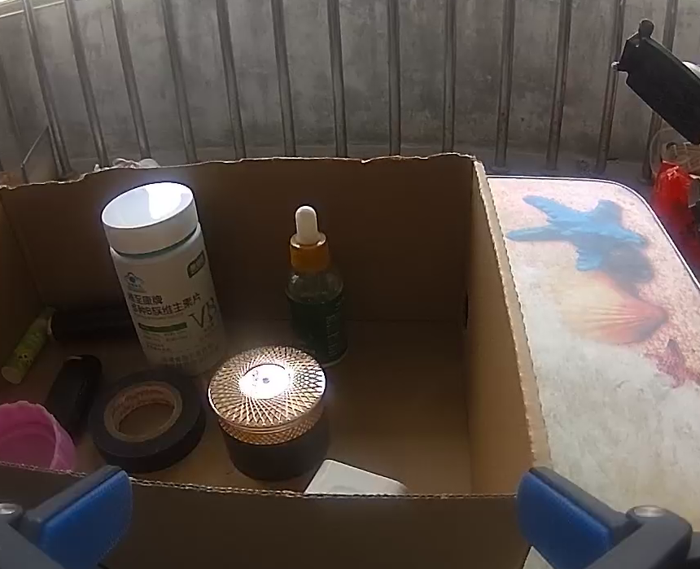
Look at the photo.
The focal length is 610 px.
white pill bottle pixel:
(164,282)
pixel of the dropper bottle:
(314,288)
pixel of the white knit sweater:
Not in view
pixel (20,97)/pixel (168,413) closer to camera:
Pixel (168,413)
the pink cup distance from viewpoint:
30.4 centimetres
